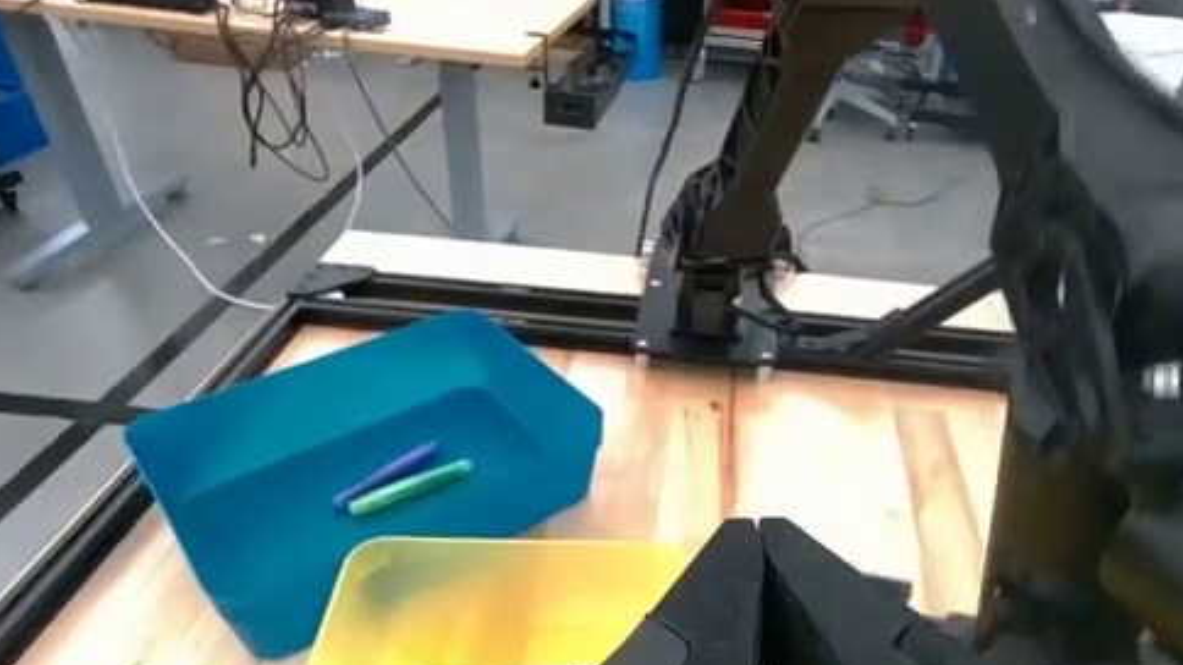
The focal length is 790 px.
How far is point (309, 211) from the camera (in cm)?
287.8
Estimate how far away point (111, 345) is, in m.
2.150
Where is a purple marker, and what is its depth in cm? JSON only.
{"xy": [409, 463], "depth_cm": 57.0}
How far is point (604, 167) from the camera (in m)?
3.382
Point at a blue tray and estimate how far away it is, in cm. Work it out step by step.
Location: (262, 448)
Opposite edges: (186, 552), (540, 364)
Size in the image = sqrt((540 - 186)**2 + (552 - 364)**2) = 401 px
Physical size ~ 26.3 cm
Depth = focal length * physical size / size in the image = 790 * 26.3 / 401 = 51.8 cm
